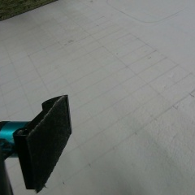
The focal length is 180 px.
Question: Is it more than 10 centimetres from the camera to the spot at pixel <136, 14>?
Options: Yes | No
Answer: Yes

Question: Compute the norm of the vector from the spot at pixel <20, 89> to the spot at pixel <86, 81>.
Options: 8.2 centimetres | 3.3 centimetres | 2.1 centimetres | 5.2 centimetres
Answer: 8.2 centimetres

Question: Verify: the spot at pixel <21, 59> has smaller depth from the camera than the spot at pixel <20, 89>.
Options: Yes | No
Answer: No

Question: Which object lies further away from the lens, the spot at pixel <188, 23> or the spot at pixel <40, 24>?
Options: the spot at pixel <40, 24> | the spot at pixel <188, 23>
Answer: the spot at pixel <40, 24>

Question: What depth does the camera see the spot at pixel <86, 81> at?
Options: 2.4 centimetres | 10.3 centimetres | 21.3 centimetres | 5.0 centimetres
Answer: 21.3 centimetres

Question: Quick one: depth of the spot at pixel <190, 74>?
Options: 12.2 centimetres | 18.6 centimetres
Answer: 18.6 centimetres

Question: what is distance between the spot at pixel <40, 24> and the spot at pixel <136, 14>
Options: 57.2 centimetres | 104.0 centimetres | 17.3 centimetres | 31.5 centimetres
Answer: 17.3 centimetres

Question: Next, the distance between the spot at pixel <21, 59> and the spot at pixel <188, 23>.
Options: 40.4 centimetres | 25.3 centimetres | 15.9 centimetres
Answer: 25.3 centimetres

